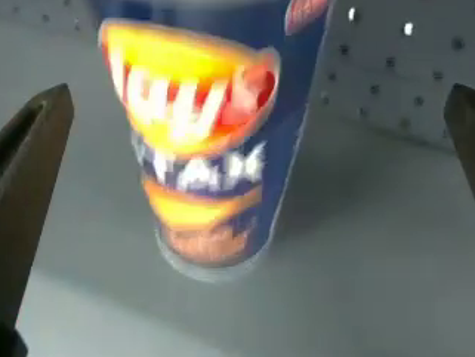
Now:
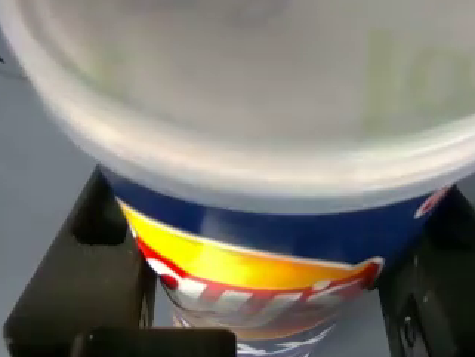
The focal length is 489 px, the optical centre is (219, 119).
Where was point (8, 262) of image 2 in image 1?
hidden
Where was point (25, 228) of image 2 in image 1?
hidden
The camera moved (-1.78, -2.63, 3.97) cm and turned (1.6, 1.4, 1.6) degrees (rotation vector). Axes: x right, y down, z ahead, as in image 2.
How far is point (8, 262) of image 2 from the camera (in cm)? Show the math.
In image 1: hidden, so can't triangulate
Depth: about 24.1 cm
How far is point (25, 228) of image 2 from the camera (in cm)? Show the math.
In image 1: hidden, so can't triangulate
Depth: about 25.2 cm
